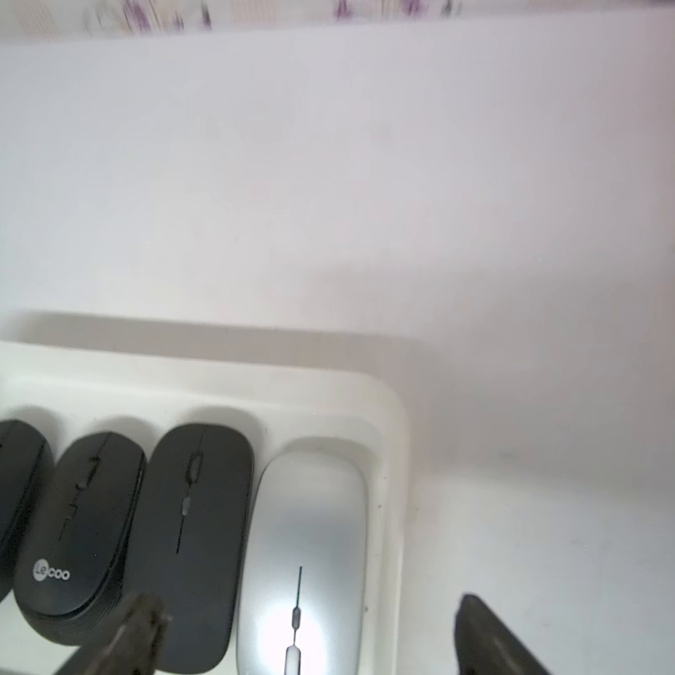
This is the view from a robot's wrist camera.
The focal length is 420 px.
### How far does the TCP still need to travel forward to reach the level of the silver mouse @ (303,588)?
Roughly 7.3 cm ahead of the tips.

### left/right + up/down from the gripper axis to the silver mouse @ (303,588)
Go 0.3 cm to the right and 8.3 cm down.

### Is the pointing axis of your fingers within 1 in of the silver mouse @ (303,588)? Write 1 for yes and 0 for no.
0

